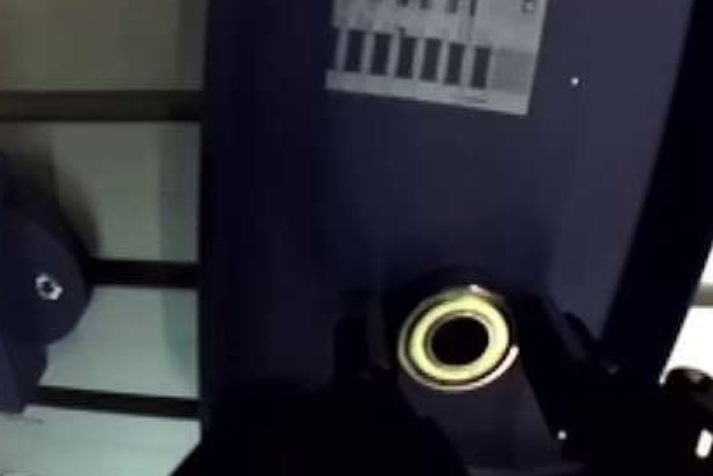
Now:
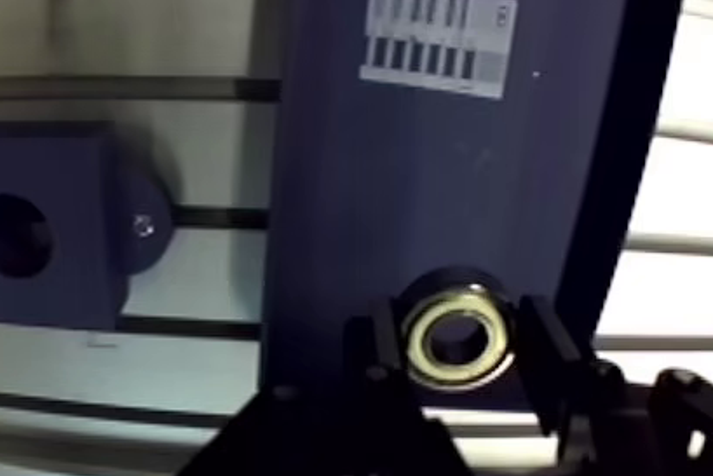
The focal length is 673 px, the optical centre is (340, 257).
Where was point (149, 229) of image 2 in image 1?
[56, 289]
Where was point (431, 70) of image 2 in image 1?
[428, 76]
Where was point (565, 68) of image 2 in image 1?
[615, 72]
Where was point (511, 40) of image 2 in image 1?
[541, 34]
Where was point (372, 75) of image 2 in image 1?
[343, 84]
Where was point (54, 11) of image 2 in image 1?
out of view
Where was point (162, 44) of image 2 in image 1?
[59, 48]
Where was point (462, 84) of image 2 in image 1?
[472, 95]
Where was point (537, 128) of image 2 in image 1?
[575, 154]
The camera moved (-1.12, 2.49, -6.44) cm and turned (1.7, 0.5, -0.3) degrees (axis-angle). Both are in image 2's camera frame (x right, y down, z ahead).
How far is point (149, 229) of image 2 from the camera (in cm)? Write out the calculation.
Same point in image 1: (56, 289)
Lens distortion: too large to triangulate
Estimated depth ≈ 24.3 cm
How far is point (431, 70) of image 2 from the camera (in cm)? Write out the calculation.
Same point in image 1: (428, 76)
Lens distortion: too large to triangulate
Estimated depth ≈ 22.1 cm
